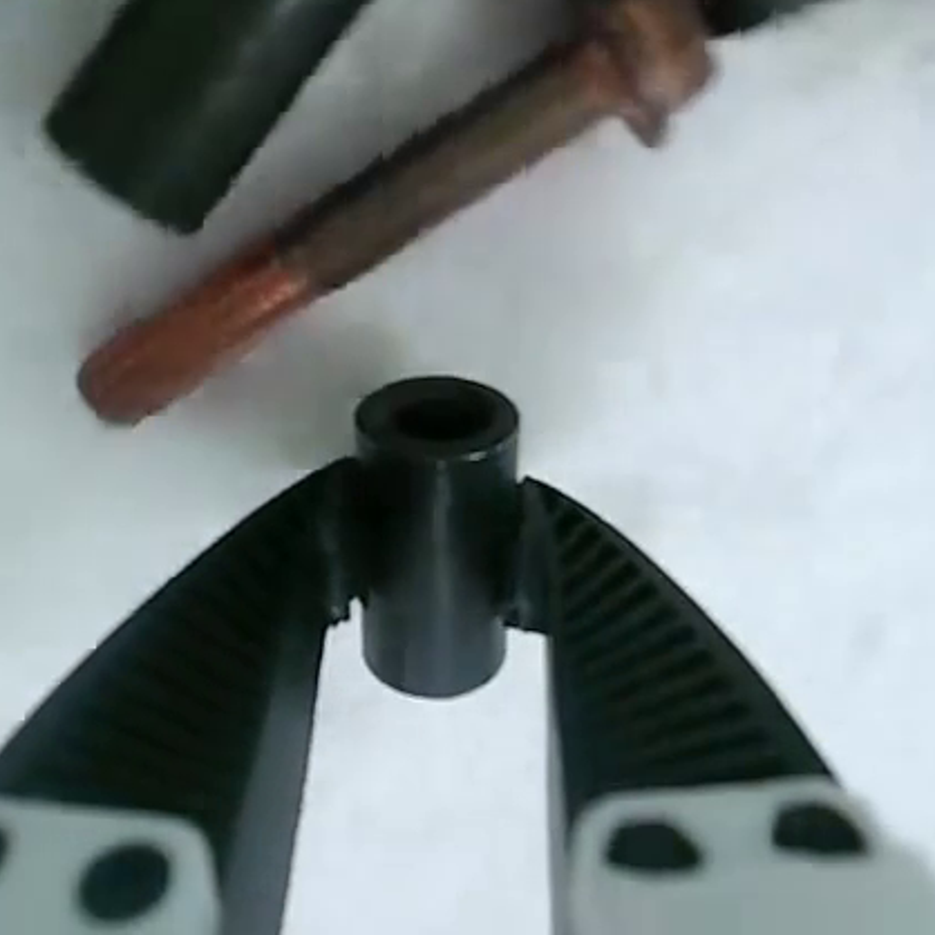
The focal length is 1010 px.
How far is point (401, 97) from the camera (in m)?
0.11
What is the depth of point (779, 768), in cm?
8.7
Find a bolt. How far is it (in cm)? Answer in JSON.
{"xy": [640, 61], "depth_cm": 10.8}
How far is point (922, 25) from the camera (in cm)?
12.3
